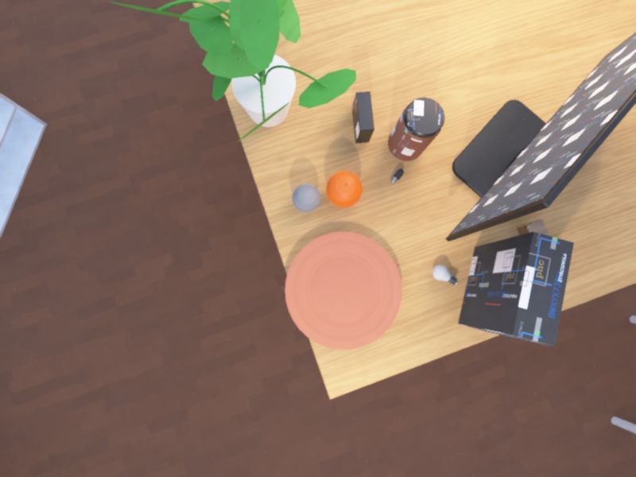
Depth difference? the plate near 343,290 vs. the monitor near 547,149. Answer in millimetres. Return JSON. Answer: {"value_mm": 189}
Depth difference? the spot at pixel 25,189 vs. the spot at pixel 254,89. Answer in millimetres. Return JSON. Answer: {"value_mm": 773}
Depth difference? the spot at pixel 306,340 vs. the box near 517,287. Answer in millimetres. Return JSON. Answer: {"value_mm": 868}
